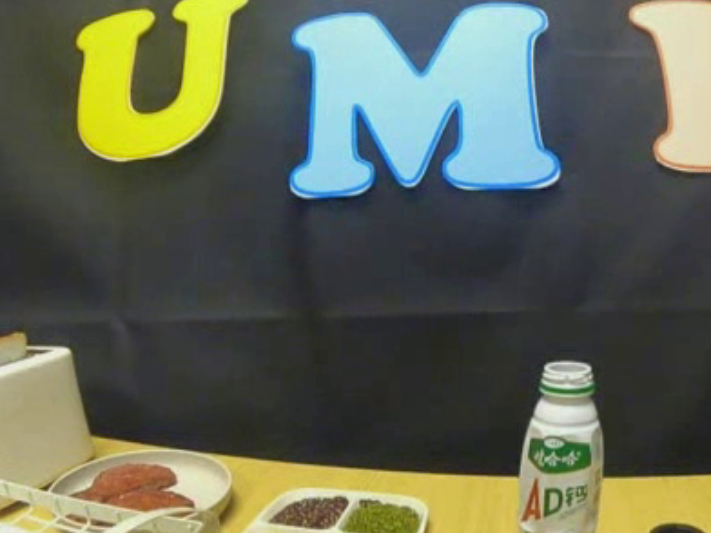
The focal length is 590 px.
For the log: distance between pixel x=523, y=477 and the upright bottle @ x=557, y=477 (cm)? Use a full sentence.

Pixel x=523, y=477 and the upright bottle @ x=557, y=477 sit about 3.2 cm from each other.

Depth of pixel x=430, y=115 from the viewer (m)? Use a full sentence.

Looking through the camera, pixel x=430, y=115 is about 0.747 m away.

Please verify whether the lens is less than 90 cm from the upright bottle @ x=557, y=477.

yes

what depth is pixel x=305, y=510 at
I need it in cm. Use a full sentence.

Pixel x=305, y=510 sits 52.3 cm from the camera.

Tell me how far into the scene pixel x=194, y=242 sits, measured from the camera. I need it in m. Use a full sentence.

Pixel x=194, y=242 sits 0.817 m from the camera.

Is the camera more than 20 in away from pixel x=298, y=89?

yes

